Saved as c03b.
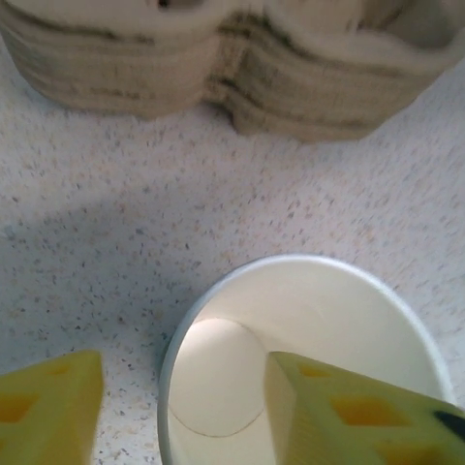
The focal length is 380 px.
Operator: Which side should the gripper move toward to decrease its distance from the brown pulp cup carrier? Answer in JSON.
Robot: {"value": "right"}
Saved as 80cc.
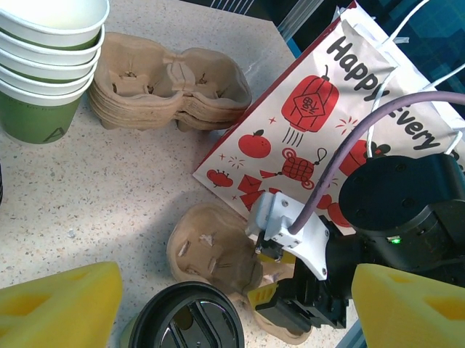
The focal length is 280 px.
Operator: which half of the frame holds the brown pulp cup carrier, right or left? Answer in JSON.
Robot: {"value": "left"}
